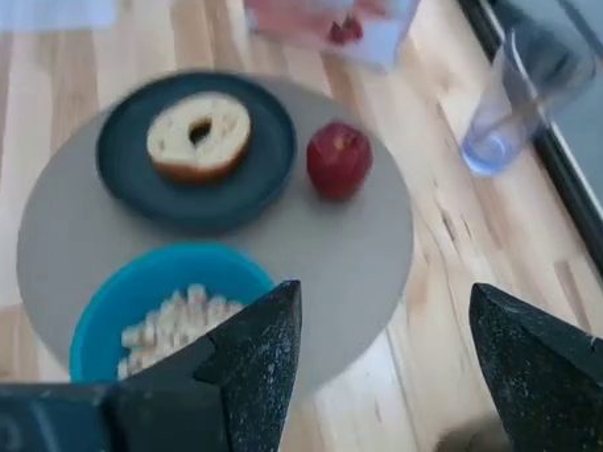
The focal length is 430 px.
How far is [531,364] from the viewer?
7.2 cm

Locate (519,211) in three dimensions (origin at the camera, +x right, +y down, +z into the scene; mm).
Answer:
(245, -17, 460)

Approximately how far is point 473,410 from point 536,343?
35.1cm

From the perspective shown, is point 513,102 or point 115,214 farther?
point 115,214

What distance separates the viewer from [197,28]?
0.568m

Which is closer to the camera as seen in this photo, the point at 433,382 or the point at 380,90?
the point at 433,382

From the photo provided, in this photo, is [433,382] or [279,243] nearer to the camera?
[433,382]

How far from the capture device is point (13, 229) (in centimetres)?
43.4

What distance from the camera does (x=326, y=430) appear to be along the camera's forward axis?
36.1 centimetres

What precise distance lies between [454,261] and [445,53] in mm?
308

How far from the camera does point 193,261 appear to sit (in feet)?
1.199

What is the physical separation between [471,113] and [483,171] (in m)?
0.089

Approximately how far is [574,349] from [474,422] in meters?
0.356

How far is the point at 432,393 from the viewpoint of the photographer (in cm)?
37.5

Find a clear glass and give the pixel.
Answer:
(528,100)

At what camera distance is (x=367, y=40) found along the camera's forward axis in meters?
0.513

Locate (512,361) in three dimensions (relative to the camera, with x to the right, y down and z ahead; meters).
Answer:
(0.041, 0.026, 0.079)

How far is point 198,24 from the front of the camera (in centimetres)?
57.2
